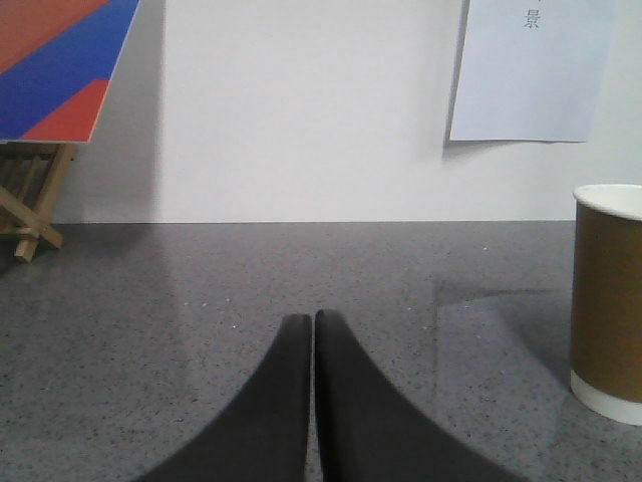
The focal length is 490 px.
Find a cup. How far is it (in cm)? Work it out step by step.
Location: (608, 300)
Edge pixels: (605, 184), (605, 417)
Size in pixels = 417 − 184 = 233 px
Actual size ≈ 14.7 cm
Distance from the camera = focal length × actual size / size in pixels = 490 × 14.7 / 233 = 30.9 cm
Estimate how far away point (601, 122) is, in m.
0.666
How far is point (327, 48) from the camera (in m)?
0.648
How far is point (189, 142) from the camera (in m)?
0.685
